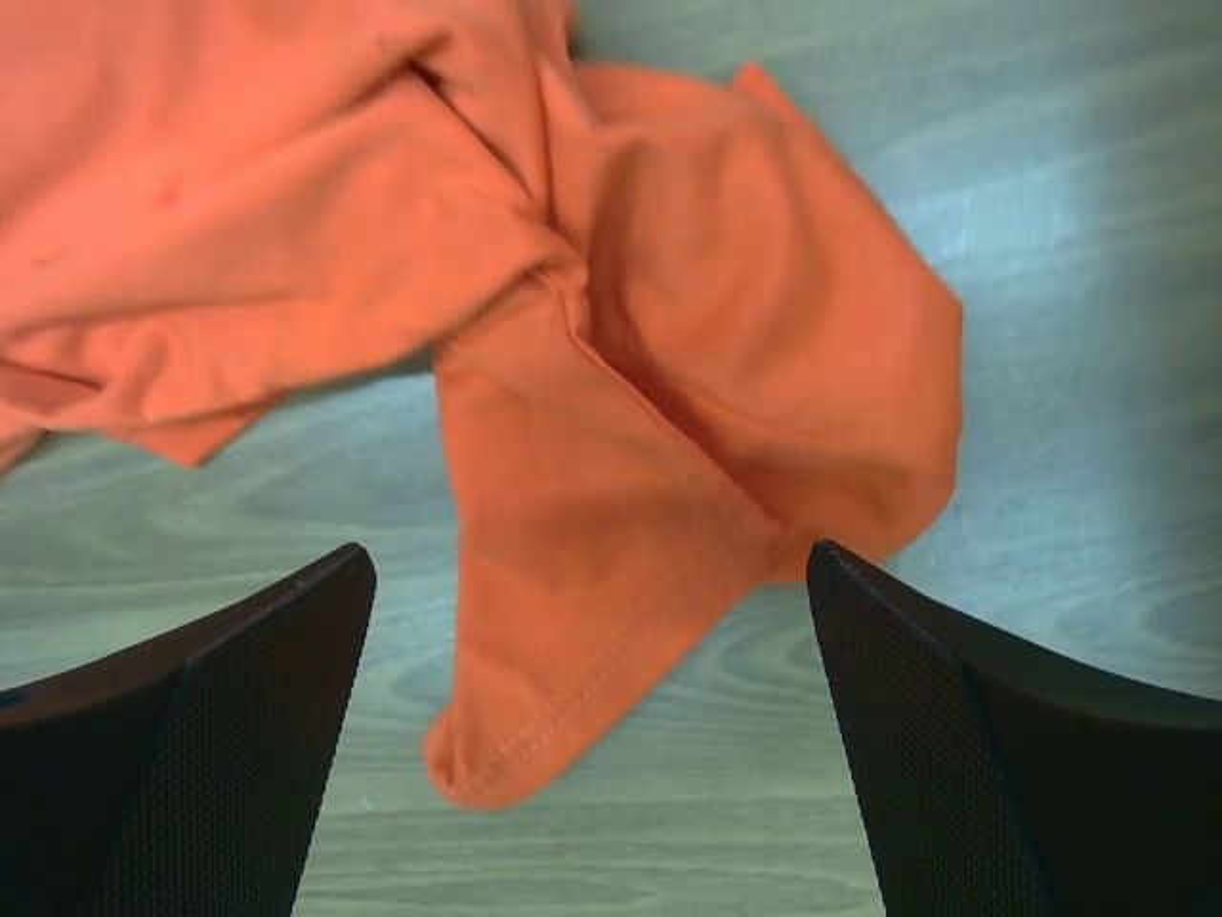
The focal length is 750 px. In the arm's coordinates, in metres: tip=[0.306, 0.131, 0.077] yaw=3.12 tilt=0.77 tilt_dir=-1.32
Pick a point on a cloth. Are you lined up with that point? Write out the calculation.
Cloth: at (264, 199)
Where the gripper would land if lowered vertically: (639, 514)
Error right in the image ≈ -0.080 m
Error up in the image ≈ 0.077 m
Image right, in the arm's axes = (cos(yaw), sin(yaw)) = (cos(3.12), sin(3.12)) = (-1.000, 0.022)
Image up, in the arm's axes = (-sin(yaw), cos(yaw)) = (-0.022, -1.000)
Move = error right × image right + error up × image up = -0.080 × (-1.000, 0.022) + 0.077 × (-0.022, -1.000) = (0.078, -0.079) m
New position = tip + move = (0.306, 0.131) + (0.078, -0.079) = (0.384, 0.052) m
Length of the move = √(0.078² + (-0.079)²) = 0.111 m
Lined up (within 0.02 m)? 0.111 ≥ 0.02, so no
